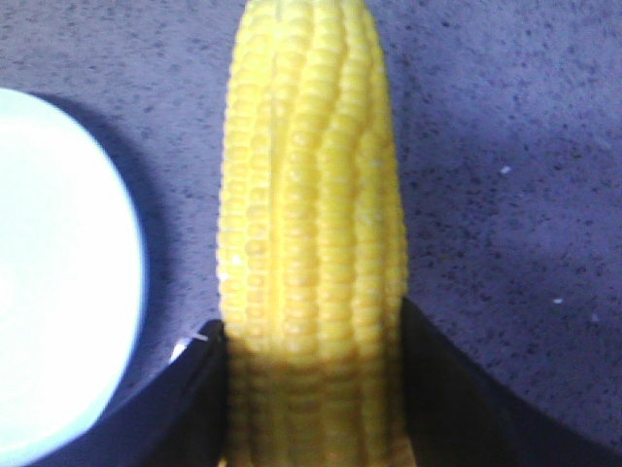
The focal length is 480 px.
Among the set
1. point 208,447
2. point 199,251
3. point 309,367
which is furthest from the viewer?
point 199,251

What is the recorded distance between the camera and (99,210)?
0.217 metres

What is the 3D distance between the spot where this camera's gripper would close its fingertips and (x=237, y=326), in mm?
25

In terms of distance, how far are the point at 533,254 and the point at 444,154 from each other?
0.174ft

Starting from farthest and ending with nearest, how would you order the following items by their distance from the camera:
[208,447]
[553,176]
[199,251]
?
1. [199,251]
2. [553,176]
3. [208,447]

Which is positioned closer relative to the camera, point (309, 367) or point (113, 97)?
point (309, 367)

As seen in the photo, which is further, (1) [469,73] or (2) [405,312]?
(1) [469,73]

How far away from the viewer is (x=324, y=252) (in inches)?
3.95

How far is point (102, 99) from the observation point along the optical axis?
23.6cm

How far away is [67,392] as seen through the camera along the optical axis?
211 millimetres

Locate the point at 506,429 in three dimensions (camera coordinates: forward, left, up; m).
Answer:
(0.068, -0.028, -0.029)

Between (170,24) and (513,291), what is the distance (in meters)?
0.198

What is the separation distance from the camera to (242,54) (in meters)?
0.117

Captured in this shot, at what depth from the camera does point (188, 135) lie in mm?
225

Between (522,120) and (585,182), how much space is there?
0.113ft

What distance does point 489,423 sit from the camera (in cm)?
7.2

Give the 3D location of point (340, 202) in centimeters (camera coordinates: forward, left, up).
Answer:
(10.3, -0.7, 0.4)

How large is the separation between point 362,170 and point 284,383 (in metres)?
0.049

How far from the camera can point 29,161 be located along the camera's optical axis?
0.232 metres

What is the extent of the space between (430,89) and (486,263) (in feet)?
0.253

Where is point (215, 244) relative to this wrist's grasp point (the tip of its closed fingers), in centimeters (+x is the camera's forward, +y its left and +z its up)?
(9.8, 4.5, 2.2)

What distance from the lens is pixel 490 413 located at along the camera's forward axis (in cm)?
7.2

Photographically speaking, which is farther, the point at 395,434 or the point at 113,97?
the point at 113,97

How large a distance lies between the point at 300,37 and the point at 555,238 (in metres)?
0.136

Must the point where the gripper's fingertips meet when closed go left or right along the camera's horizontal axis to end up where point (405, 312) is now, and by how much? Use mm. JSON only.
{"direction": "right", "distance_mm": 19}

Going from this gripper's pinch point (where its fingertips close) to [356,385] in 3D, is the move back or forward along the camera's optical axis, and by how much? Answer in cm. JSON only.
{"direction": "back", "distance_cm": 2.4}

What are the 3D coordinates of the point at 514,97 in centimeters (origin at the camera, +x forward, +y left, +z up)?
(19.9, -8.5, 5.1)
